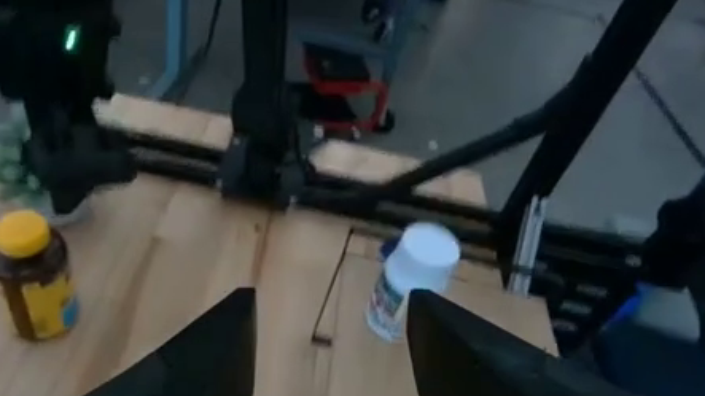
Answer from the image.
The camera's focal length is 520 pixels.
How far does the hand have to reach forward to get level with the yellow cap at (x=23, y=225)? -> approximately 34.7 centimeters
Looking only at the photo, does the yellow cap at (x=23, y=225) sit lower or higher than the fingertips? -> higher
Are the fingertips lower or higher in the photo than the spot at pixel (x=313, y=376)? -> higher
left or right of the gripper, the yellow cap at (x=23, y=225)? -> left
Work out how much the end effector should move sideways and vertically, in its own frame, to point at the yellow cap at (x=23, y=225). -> 26.0 centimeters to the left / 10.3 centimeters down
